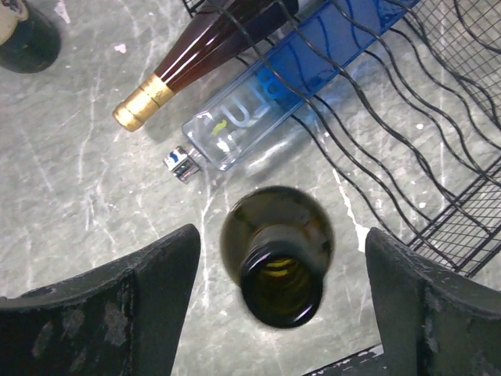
**If the camera were level and pointing due south, would the gold foil cap at pixel column 152, row 94 be toward the east or west? Format: JSON**
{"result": "east"}

**To wedge a folded napkin into the gap between the gold foil cap at pixel column 152, row 94 and the dark bottle at pixel column 12, row 35, which side of the dark bottle at pixel column 12, row 35 should it go against, from the camera's view: right or left? Format: JSON**
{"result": "right"}

